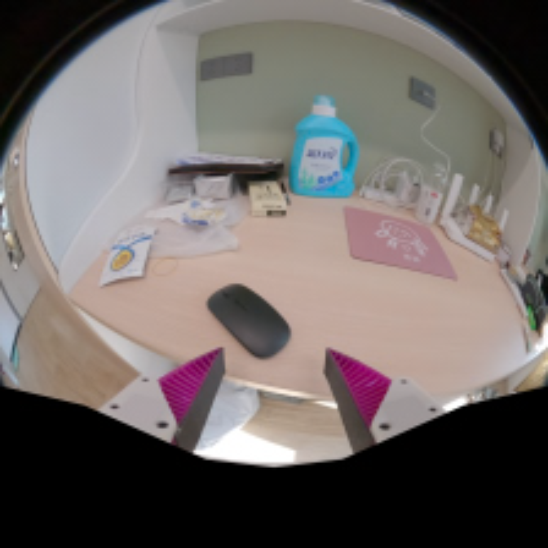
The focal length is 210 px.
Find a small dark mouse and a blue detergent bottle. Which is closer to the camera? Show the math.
Small dark mouse: at (245, 314), depth ≈ 23.4 cm
Blue detergent bottle: at (316, 162), depth ≈ 46.2 cm
Depths: 23.4 < 46.2
Closer to the camera: small dark mouse
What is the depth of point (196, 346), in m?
0.224
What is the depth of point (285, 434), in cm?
72.9
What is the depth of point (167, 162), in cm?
48.8
